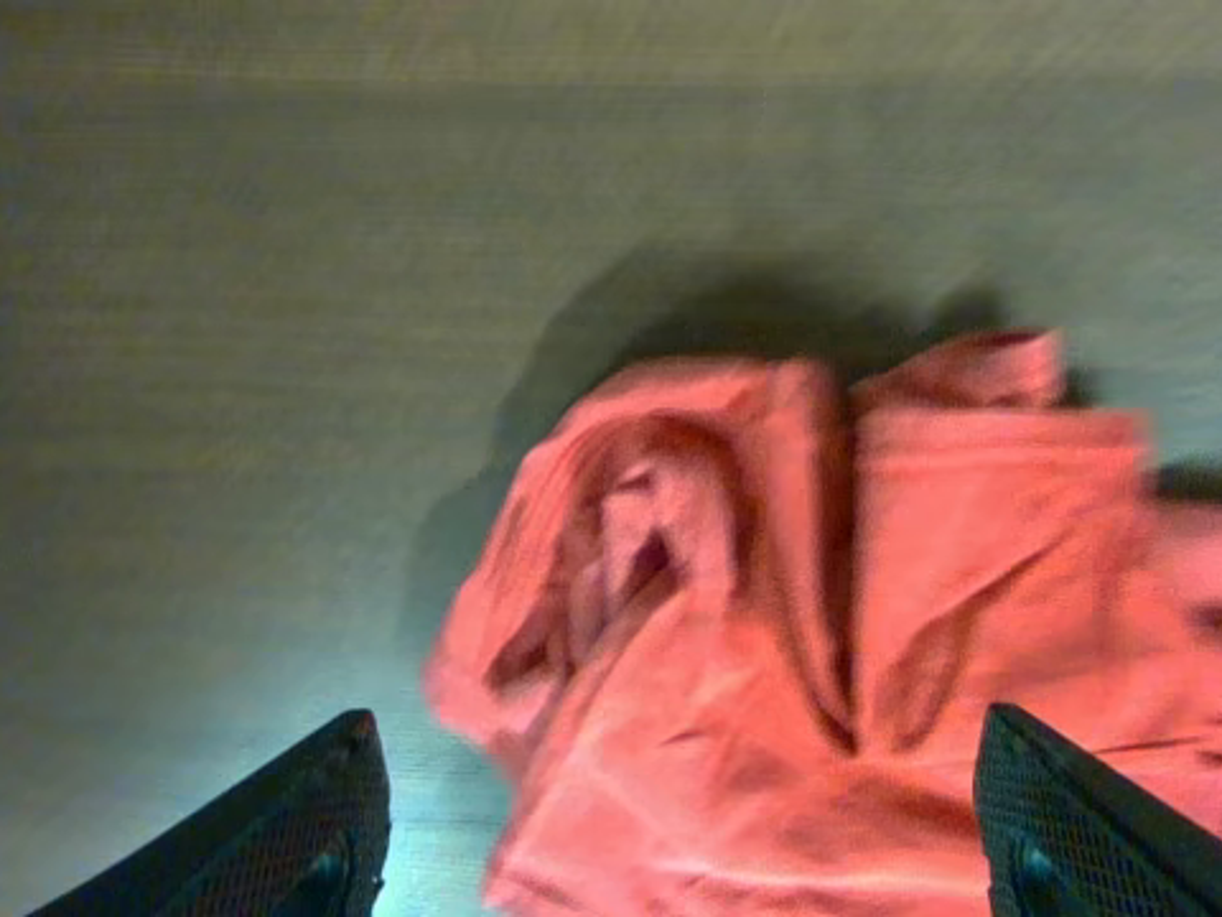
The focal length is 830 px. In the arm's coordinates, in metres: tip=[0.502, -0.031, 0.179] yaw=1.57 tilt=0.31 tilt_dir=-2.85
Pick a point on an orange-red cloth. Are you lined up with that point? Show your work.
Orange-red cloth: pixel (790, 571)
Spot straight below the gripper: (731, 499)
Offset right in the image ≈ 0.018 m
Offset up in the image ≈ -0.020 m
Image right, in the arm's axes = (cos(yaw), sin(yaw)) = (cos(1.57), sin(1.57)) = (0.001, 1.000)
Image up, in the arm's axes = (-sin(yaw), cos(yaw)) = (-1.000, 0.001)
Move = offset right × image right + offset up × image up = 0.018 × (0.001, 1.000) + (-0.020) × (-1.000, 0.001) = (0.020, 0.018) m
Target = tip + move = (0.502, -0.031) + (0.020, 0.018) = (0.522, -0.013) m
Distance to move = √(0.020² + 0.018²) = 0.027 m
Lined up (within 0.02 m)? 0.027 ≥ 0.02, so no
